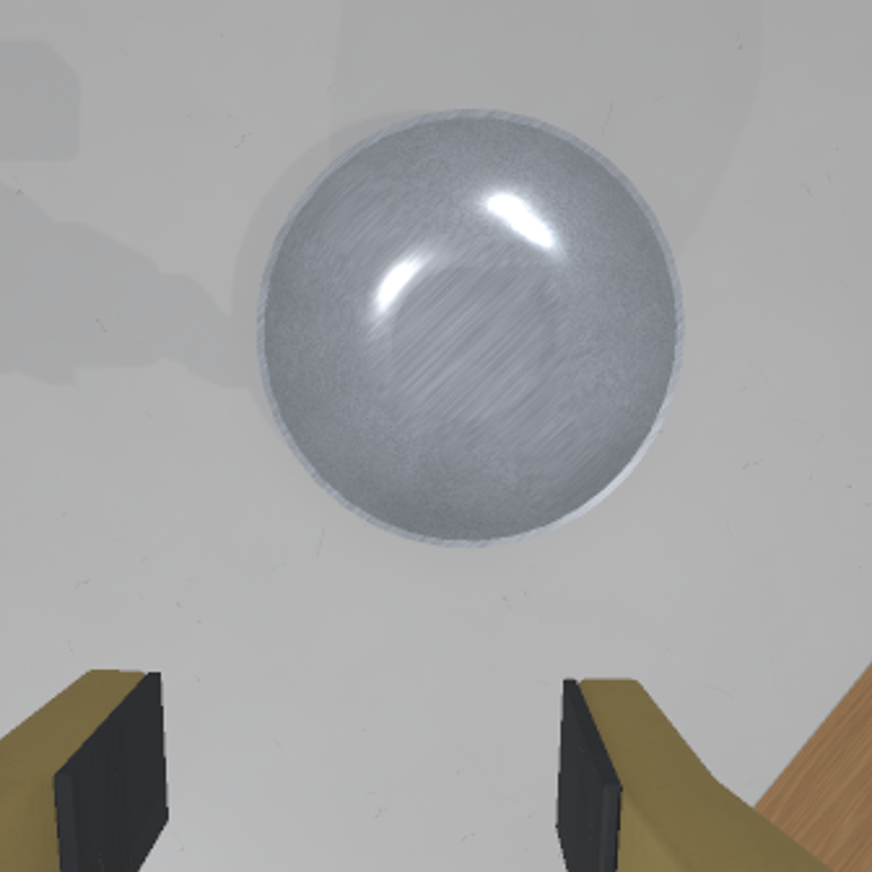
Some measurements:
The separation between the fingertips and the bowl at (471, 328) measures 28.8 centimetres.
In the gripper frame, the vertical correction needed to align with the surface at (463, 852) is 18.3 centimetres down.
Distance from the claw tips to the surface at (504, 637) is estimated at 29.0 centimetres.
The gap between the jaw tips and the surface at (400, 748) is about 30.4 centimetres.
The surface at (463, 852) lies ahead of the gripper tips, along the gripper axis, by 27.3 centimetres.
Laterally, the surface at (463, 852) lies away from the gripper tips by 2.4 centimetres to the right.
